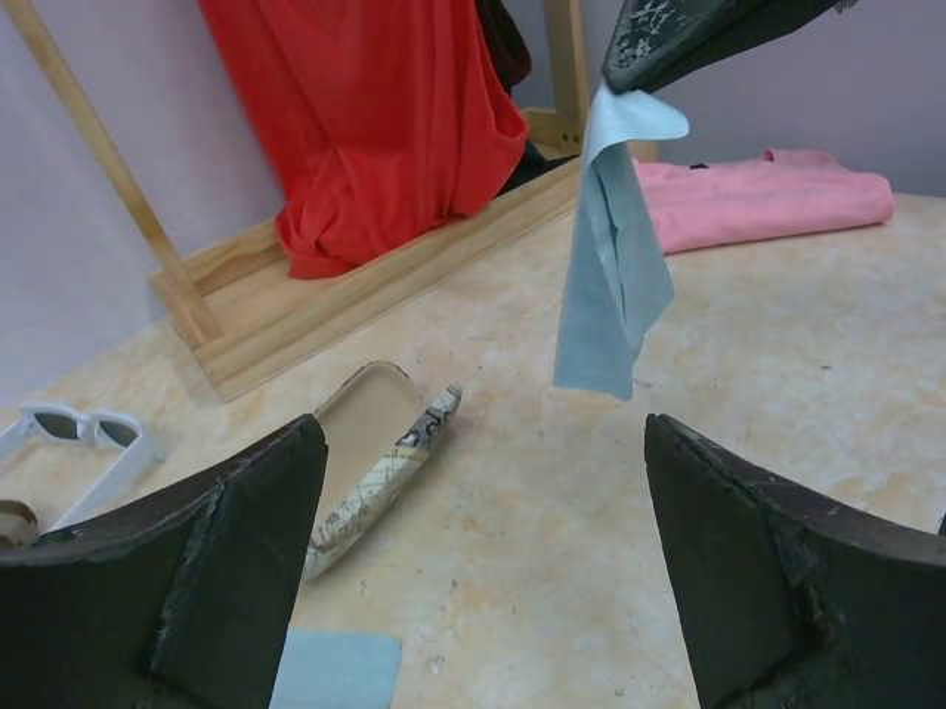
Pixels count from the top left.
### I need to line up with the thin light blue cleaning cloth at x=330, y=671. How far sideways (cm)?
7.8 left

